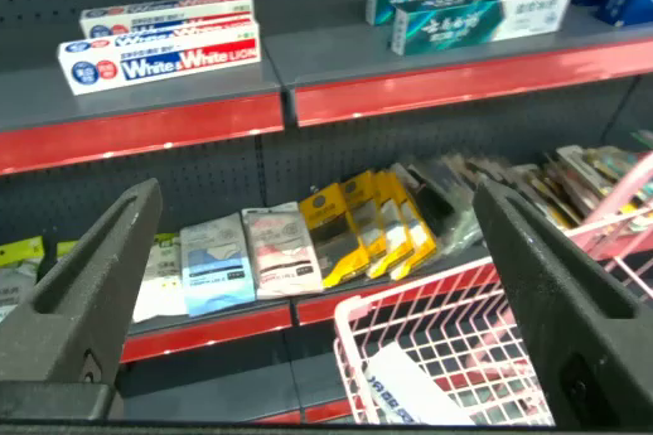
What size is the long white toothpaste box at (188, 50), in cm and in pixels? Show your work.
Physical span ~ 21.2 cm
Opposite edges: (62, 70), (258, 40)
Apparent span = sqrt((258 - 62)**2 + (70 - 40)**2) = 198 px
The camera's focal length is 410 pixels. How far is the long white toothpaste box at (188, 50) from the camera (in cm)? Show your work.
Depth = focal length * physical span / apparent span = 410 * 21.2 / 198 = 43.9 cm
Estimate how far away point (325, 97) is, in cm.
43.7
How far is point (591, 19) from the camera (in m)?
0.538
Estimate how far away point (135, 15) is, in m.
0.504
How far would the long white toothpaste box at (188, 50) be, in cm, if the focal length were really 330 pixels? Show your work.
Depth = focal length * physical span / apparent span = 330 * 21.2 / 198 = 35.3 cm
